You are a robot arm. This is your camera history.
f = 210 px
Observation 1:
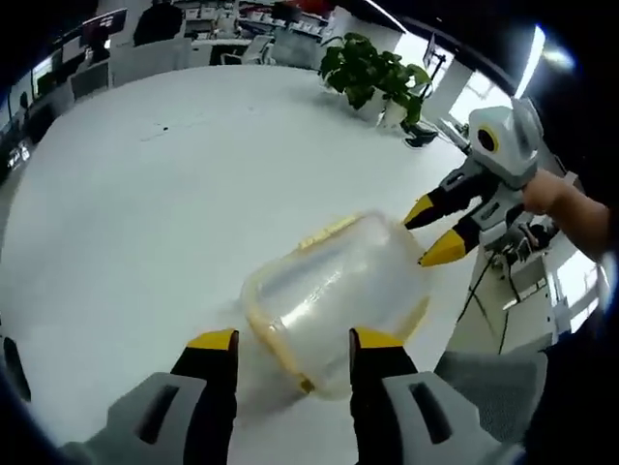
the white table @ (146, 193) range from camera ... 21.6 centimeters
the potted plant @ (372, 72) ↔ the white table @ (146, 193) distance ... 59.5 centimeters
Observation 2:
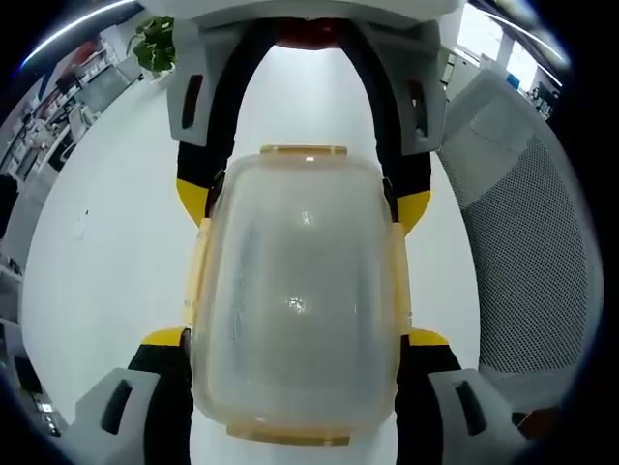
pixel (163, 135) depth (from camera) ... 27.4 centimeters
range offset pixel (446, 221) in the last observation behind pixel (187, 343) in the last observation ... 11.1 centimeters
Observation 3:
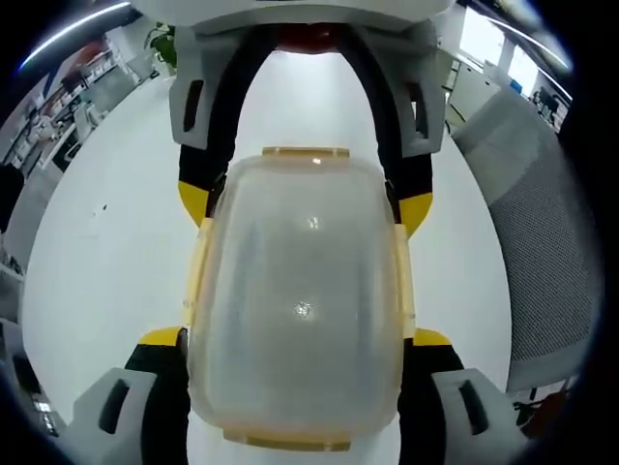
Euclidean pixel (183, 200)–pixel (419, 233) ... 20.4 centimeters
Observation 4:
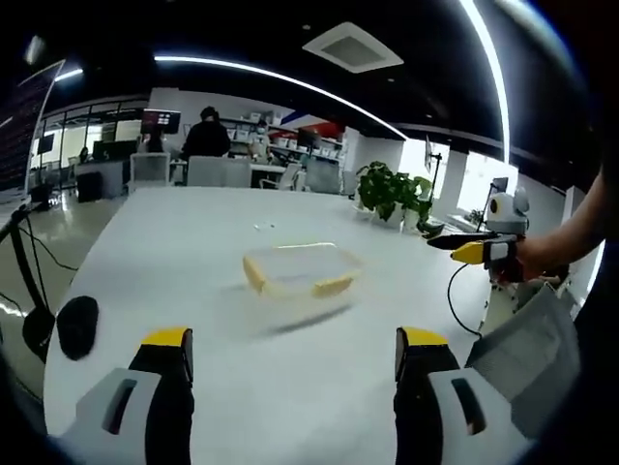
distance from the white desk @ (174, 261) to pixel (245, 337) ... 21.8 centimeters
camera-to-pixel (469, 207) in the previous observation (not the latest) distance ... 19.8 centimeters
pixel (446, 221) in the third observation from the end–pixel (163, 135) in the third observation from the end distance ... 45.1 centimeters
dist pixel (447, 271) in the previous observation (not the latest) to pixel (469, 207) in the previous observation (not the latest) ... 10.7 centimeters
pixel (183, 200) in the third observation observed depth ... 10.7 centimeters
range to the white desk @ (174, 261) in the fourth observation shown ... 33.4 centimeters
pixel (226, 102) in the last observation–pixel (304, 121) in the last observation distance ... 240.8 centimeters
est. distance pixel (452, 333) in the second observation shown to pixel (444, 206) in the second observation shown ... 14.3 centimeters
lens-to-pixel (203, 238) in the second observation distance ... 11.3 centimeters
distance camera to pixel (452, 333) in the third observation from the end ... 14.1 centimeters
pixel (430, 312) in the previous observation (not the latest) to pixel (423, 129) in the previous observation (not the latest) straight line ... 15.1 centimeters
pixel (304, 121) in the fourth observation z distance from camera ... 561.3 centimeters
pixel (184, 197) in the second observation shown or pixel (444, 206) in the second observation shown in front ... pixel (184, 197) in the second observation shown
